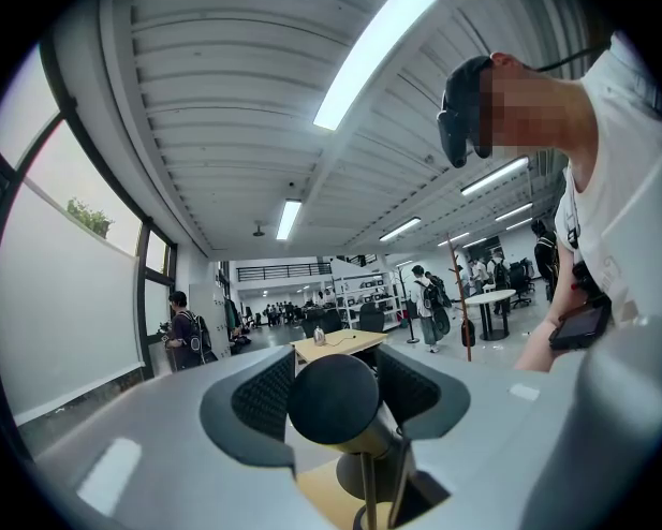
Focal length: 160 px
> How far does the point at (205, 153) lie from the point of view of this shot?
1.27 m.
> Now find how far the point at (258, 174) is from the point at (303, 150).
0.65 m.
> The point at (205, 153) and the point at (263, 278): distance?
4.49 m.
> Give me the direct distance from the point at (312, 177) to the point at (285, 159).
0.43 m.
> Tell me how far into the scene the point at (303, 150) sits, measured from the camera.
1.59 m.
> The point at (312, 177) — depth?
1.97 m.
